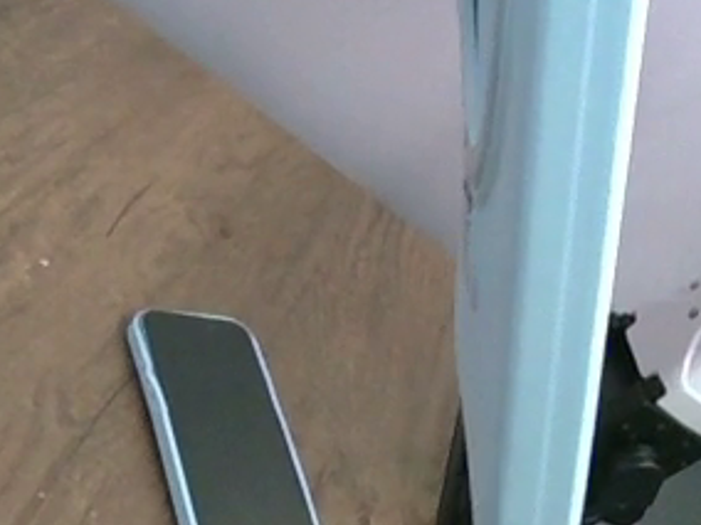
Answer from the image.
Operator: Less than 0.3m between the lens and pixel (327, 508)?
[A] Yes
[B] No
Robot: B
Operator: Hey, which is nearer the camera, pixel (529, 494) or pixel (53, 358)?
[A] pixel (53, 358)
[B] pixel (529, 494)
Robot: B
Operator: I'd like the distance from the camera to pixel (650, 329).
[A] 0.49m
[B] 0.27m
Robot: A
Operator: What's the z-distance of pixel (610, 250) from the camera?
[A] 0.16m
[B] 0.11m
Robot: B
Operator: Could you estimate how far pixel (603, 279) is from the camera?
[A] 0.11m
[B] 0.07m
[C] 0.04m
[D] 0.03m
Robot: A
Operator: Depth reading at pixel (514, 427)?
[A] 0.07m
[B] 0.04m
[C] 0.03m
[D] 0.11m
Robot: D
